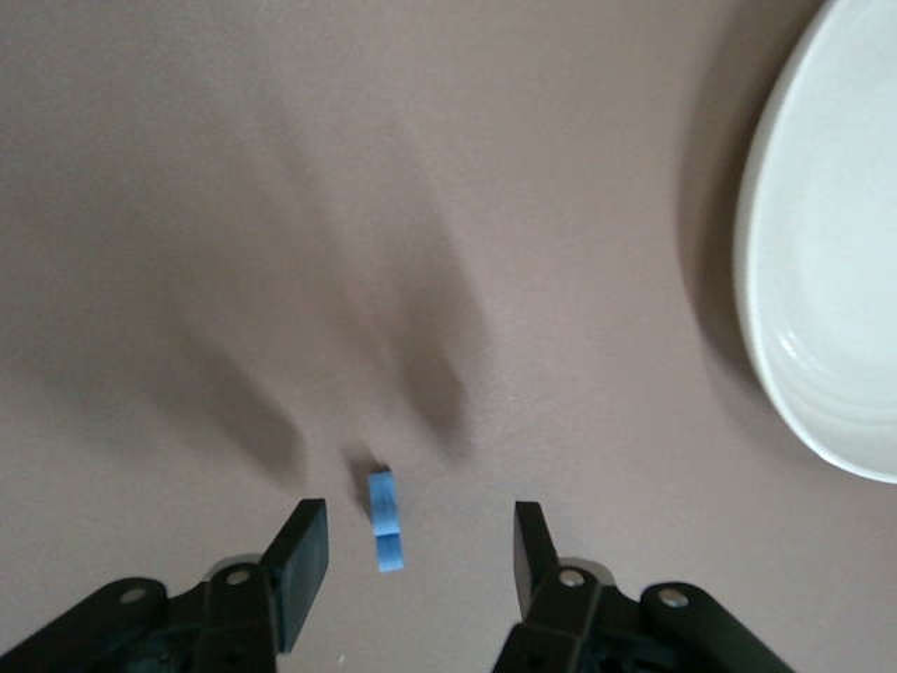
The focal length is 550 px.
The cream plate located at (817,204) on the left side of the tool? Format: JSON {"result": false}
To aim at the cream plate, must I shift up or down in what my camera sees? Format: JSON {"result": "up"}
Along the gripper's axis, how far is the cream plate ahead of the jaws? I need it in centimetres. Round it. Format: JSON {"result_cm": 3}
